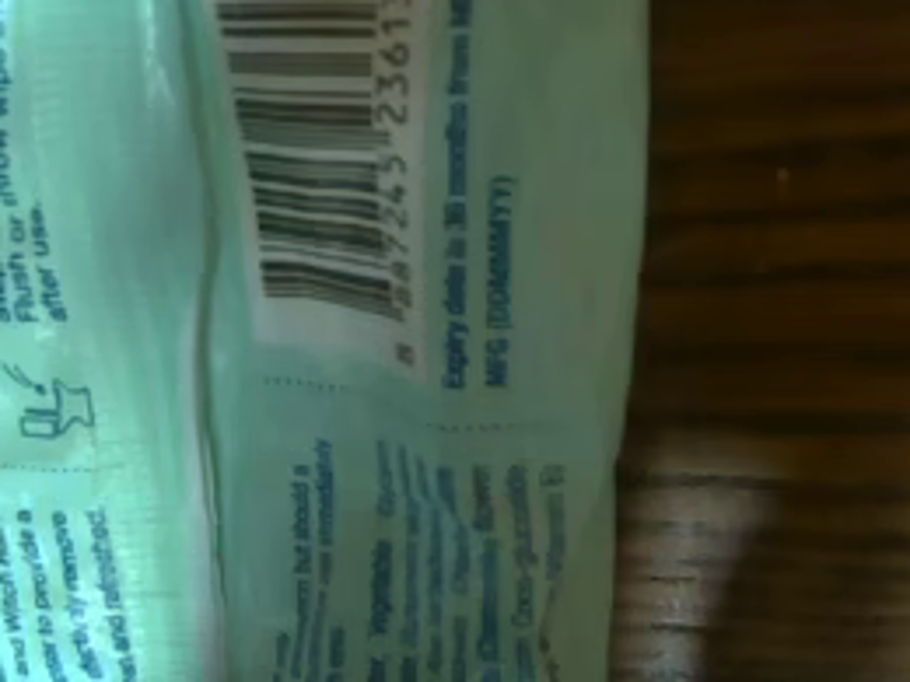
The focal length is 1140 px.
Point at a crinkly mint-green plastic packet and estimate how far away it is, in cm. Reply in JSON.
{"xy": [418, 1], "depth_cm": 6.8}
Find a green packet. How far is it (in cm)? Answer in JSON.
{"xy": [159, 92], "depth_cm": 7.5}
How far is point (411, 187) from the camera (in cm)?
7.1
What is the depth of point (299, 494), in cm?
8.3
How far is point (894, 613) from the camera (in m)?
0.096
